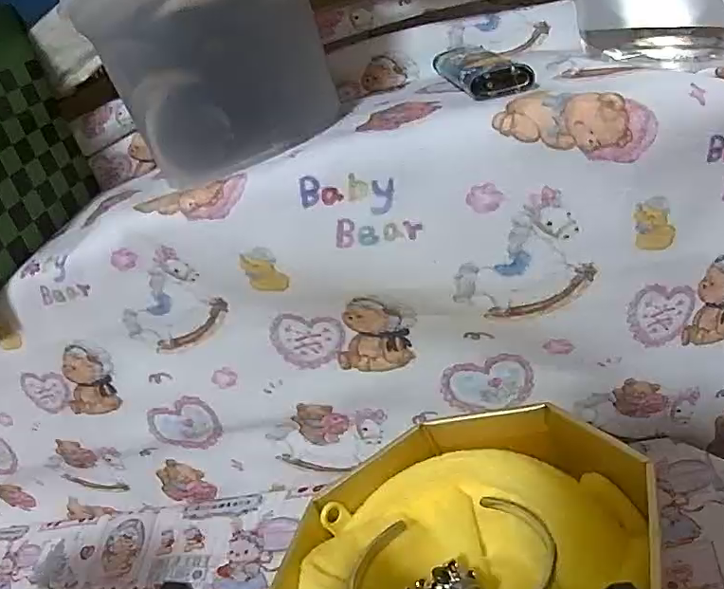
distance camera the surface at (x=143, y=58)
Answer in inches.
The camera is 7.4 in from the surface at (x=143, y=58).
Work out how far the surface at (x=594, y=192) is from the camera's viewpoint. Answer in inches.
Roughly 6.6 in.
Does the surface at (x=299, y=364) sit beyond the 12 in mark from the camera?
no
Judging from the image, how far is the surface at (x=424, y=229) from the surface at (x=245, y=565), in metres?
My estimate is 0.156 m.
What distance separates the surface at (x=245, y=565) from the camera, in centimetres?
Depth: 22.3 cm.
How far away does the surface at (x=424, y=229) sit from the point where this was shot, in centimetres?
Roughly 18.1 cm from the viewpoint.
